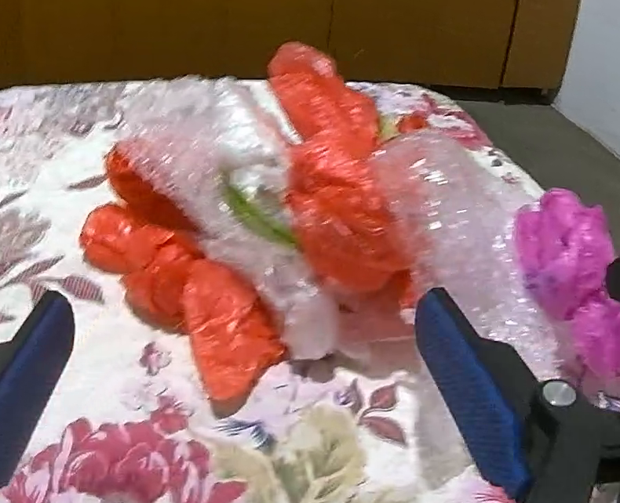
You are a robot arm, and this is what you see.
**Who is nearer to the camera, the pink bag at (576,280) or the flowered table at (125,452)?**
the flowered table

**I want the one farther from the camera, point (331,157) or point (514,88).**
point (514,88)

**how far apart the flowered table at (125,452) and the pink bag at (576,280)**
Approximately 22.5 cm.

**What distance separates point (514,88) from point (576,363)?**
Straight line: 202.1 cm.

